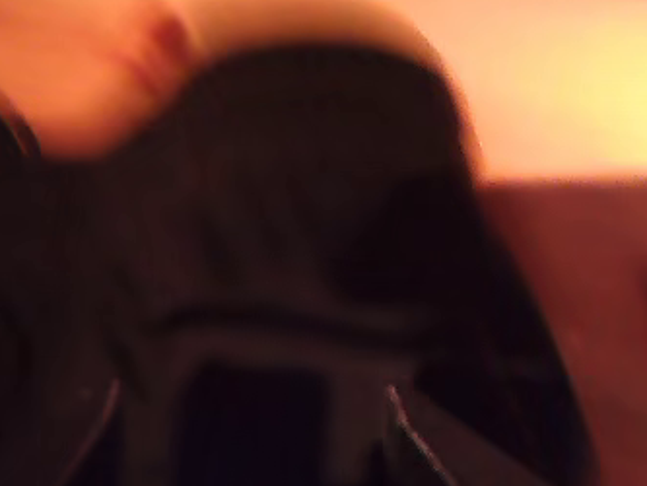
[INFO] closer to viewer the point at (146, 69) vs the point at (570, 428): point at (570, 428)
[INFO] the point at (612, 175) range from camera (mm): 216
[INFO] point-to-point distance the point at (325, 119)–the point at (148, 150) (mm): 59
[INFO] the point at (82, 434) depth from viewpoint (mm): 108
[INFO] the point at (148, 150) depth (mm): 271
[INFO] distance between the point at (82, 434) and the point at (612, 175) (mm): 151
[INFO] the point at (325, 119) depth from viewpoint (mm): 249
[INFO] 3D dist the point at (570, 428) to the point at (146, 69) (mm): 163
